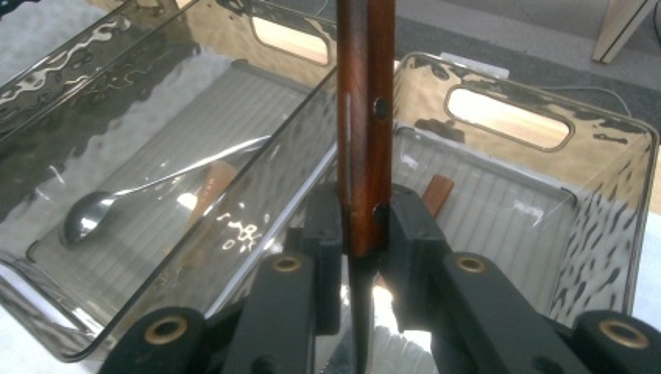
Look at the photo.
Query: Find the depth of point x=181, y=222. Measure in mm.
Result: 260 mm or so.
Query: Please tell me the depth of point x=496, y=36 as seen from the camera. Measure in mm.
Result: 1402 mm from the camera.
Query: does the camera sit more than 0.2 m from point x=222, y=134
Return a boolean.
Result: true
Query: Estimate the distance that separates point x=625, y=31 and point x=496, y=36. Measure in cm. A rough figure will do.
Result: Straight line: 42 cm.
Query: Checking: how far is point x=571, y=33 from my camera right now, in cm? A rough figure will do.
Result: About 139 cm from the camera.
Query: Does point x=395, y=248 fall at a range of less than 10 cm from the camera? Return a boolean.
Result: true
